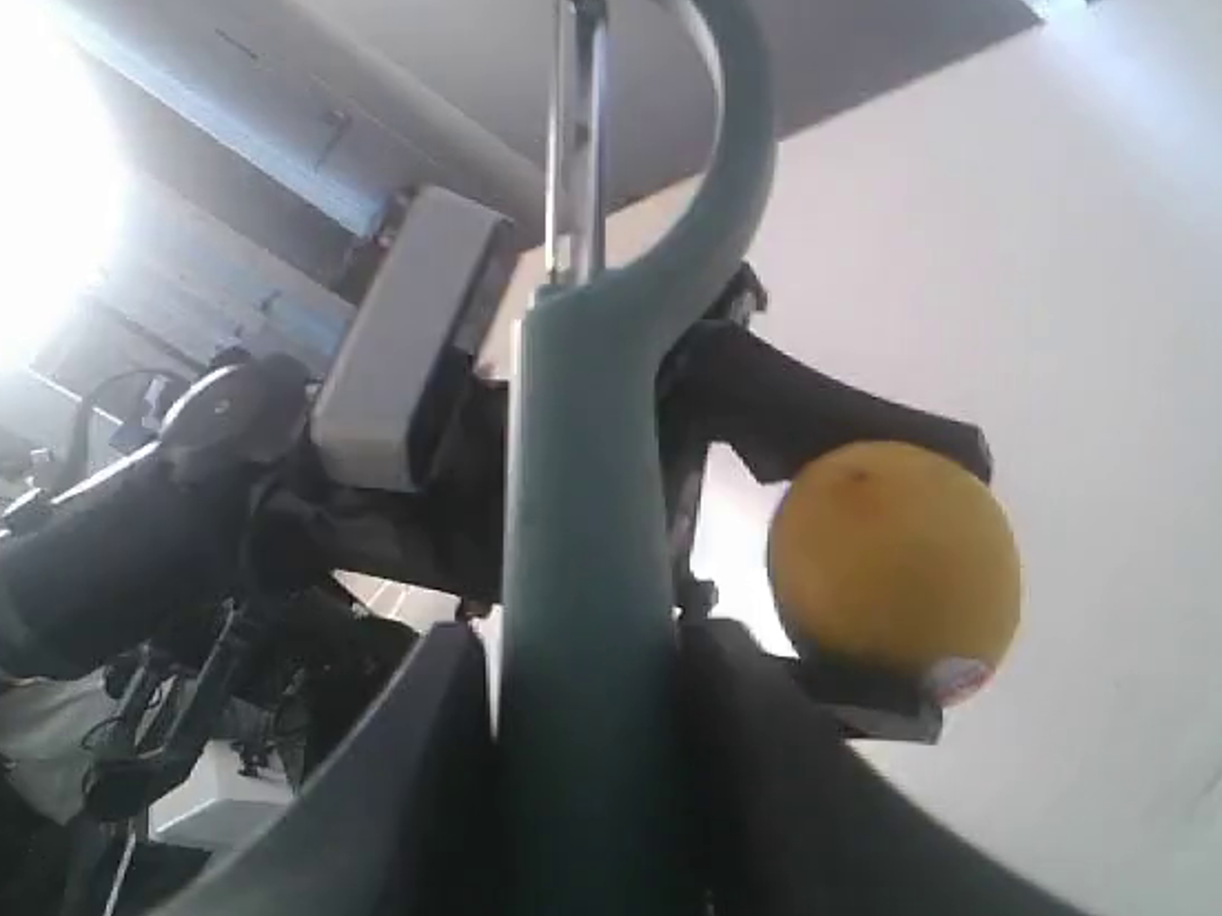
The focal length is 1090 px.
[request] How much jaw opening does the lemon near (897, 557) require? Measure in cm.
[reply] 5.5 cm.
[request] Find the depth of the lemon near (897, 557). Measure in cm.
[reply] 23.5 cm.
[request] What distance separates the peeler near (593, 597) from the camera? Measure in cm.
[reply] 10.5 cm.
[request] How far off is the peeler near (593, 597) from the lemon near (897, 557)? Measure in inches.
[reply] 5.8 in.
